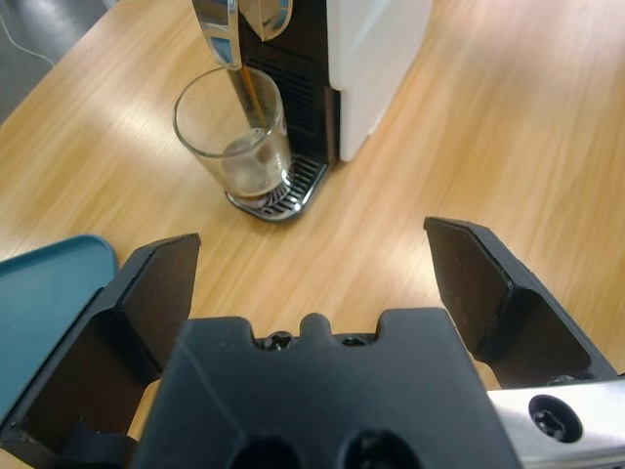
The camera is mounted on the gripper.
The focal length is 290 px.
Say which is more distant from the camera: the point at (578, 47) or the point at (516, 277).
Farther: the point at (578, 47)
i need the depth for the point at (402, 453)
That's 4.0 cm.
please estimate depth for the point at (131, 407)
The point at (131, 407) sits about 7.8 cm away.
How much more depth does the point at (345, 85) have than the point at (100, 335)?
Depth difference is 11.7 cm.
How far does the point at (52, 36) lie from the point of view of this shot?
About 152.3 cm from the camera.
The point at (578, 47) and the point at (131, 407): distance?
Just about 50.0 cm.
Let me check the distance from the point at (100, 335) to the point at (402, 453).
Best guess: 7.1 cm.
